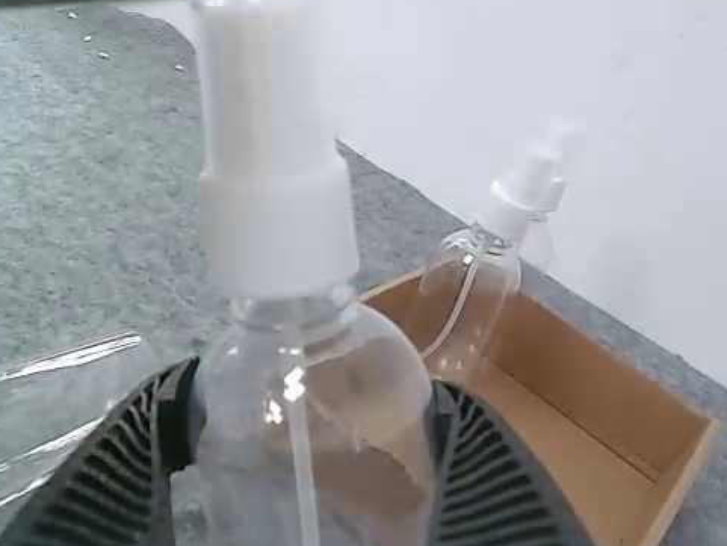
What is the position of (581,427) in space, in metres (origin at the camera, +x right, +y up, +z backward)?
(0.117, -0.083, -0.377)

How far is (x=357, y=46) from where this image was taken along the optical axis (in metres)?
0.563

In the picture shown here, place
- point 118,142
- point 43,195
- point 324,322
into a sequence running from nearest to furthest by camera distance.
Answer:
point 324,322 → point 43,195 → point 118,142

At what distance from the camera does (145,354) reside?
0.329 metres

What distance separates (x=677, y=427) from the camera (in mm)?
343

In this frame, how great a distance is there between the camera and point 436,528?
96 mm

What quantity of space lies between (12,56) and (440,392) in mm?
564

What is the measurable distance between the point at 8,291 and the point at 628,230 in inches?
15.15

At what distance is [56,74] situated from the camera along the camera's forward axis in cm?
54.8

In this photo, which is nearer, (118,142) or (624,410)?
(624,410)

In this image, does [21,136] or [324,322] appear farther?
[21,136]

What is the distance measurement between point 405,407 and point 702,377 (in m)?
0.410

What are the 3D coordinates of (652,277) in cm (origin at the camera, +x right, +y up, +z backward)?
(19.5, -0.3, -47.2)

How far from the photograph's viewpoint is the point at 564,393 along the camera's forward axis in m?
0.377

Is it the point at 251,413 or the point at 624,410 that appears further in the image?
the point at 624,410

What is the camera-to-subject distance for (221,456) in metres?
0.119

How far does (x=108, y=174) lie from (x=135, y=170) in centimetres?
2.0

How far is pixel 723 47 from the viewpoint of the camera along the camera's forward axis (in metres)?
0.405

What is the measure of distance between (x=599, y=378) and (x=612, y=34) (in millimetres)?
224

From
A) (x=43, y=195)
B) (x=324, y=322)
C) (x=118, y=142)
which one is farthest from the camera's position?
(x=118, y=142)

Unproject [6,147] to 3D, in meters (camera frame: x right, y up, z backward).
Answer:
(-0.236, 0.083, -0.442)

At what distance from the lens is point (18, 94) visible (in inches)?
19.86

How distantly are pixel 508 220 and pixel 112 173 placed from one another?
11.29 inches
